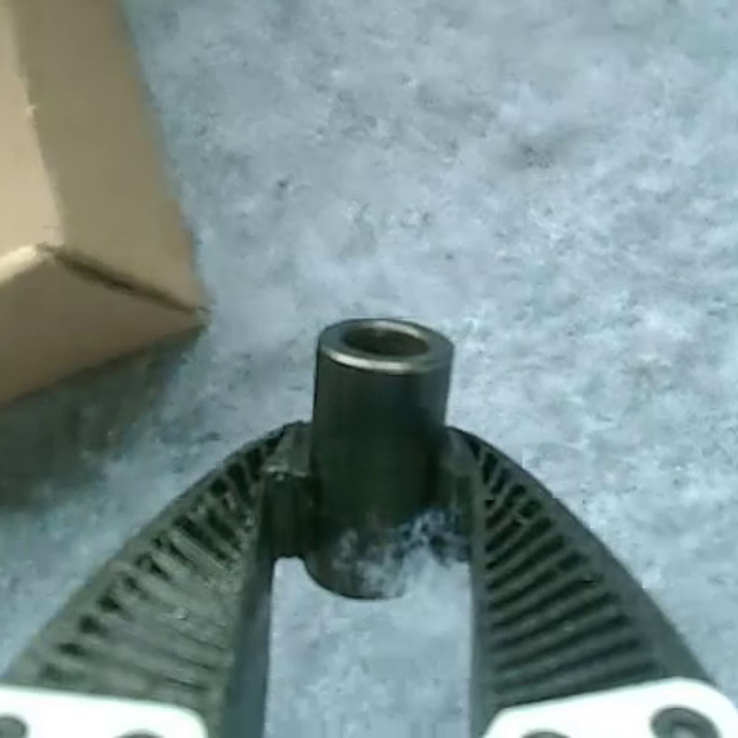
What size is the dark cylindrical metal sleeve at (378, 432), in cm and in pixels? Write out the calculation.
Physical size ≈ 3.7 cm
Opposite edges: (367, 595), (386, 321)
Size in pixels = √((386 - 367)² + (595 - 321)²) = 275 px
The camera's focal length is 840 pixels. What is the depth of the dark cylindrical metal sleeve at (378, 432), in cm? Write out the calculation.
Depth = focal length · physical size / size in pixels = 840 · 3.7 / 275 = 11.3 cm
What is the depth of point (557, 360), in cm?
15.9
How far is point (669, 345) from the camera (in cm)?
15.5
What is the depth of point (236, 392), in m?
0.174
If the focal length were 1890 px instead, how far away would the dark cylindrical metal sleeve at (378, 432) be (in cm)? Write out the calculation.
Depth = focal length · physical size / size in pixels = 1890 · 3.7 / 275 = 25.4 cm
